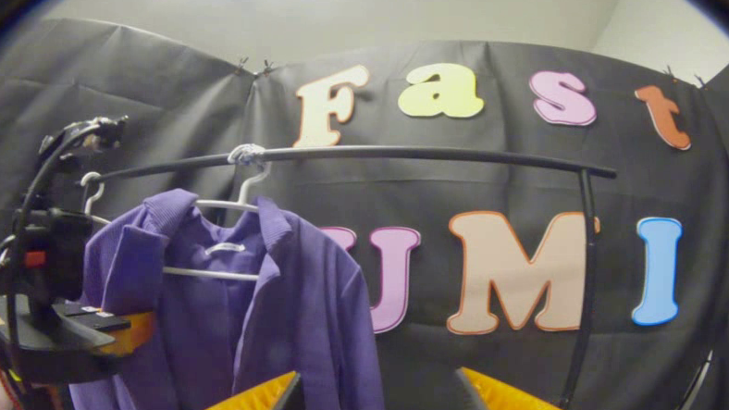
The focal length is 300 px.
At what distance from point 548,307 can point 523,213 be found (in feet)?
0.807

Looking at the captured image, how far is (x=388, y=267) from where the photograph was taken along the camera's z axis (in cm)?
66.6

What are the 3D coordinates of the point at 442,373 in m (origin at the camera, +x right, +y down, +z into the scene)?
(0.182, 0.436, 0.563)

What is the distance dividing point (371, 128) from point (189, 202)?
2.032ft

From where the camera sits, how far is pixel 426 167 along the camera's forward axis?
714 mm

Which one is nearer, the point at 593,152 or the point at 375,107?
the point at 593,152

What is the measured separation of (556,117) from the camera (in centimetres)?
64.9

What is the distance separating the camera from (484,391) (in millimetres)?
96

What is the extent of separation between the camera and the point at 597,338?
18.02 inches

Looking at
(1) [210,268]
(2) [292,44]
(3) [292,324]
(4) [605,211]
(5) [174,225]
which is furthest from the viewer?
(2) [292,44]

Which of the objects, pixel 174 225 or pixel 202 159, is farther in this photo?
pixel 202 159

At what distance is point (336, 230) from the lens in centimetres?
74.2

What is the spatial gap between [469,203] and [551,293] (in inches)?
11.76

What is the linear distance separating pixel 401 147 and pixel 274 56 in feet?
3.886

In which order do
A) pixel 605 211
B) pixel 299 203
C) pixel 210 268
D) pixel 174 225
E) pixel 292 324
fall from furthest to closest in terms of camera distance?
pixel 299 203, pixel 605 211, pixel 292 324, pixel 210 268, pixel 174 225

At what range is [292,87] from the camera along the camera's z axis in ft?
3.353

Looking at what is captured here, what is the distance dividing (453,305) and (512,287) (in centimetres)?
13.8

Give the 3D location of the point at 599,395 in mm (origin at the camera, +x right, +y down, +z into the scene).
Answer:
(582, 493, 398)

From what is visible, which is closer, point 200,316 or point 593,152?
point 200,316

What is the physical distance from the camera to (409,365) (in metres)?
0.594

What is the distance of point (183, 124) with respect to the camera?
2.528 ft

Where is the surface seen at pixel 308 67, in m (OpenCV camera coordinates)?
(-0.222, -0.629, 1.045)

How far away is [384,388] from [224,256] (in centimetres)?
55.2
